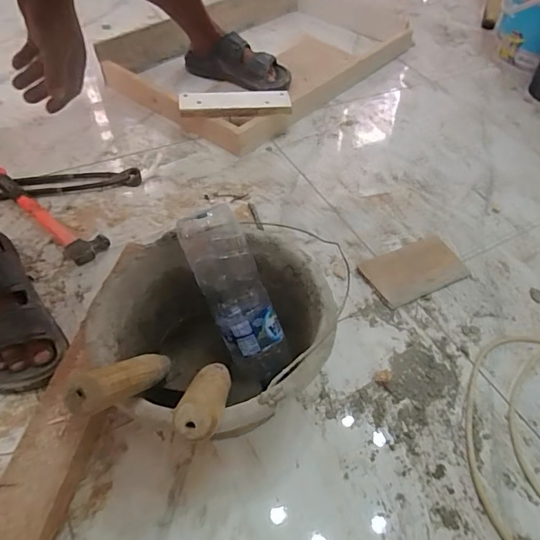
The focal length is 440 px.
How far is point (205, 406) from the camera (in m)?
0.338
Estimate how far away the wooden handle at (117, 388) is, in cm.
36.6
